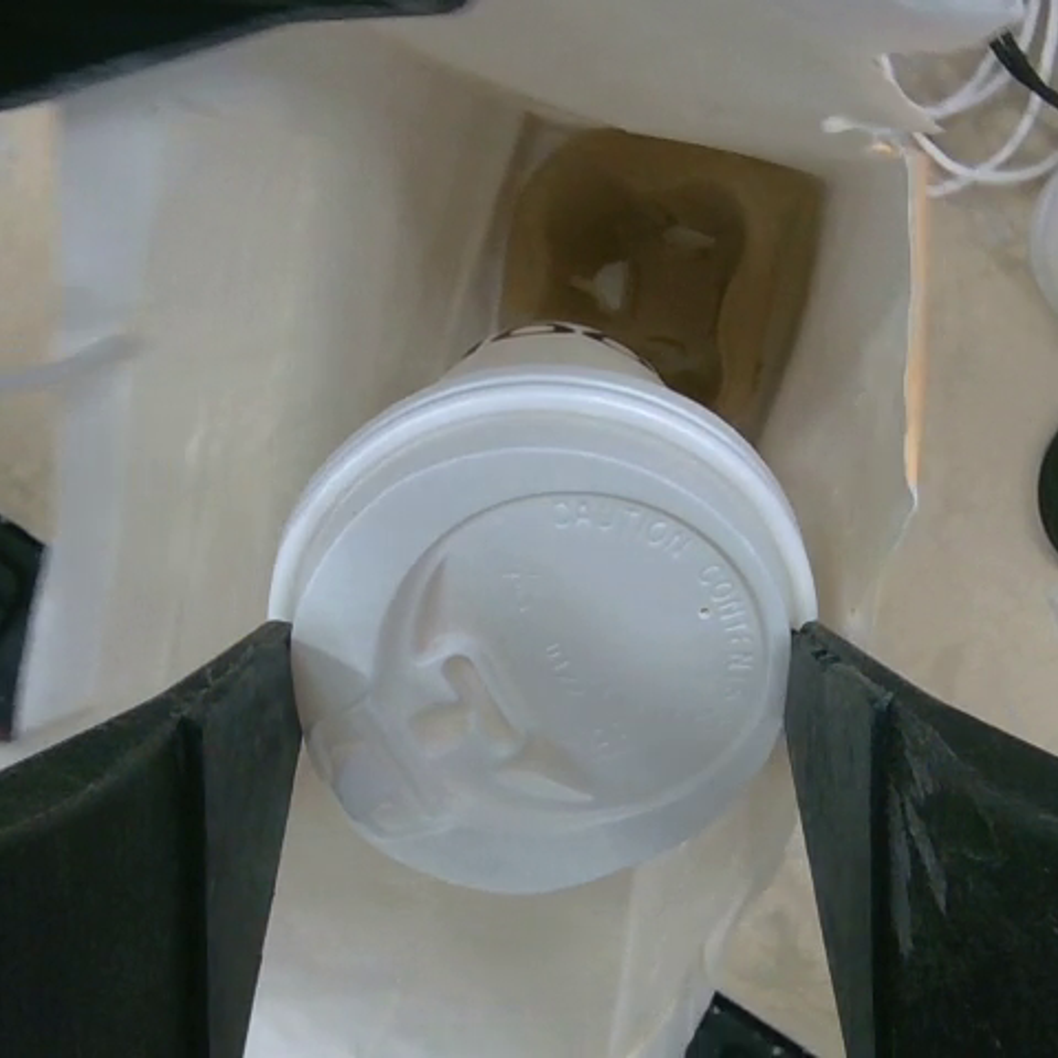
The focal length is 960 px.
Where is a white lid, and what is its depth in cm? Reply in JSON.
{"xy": [541, 578], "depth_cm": 14.1}
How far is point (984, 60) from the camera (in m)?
0.38
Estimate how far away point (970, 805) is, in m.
0.08
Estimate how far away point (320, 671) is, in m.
0.14
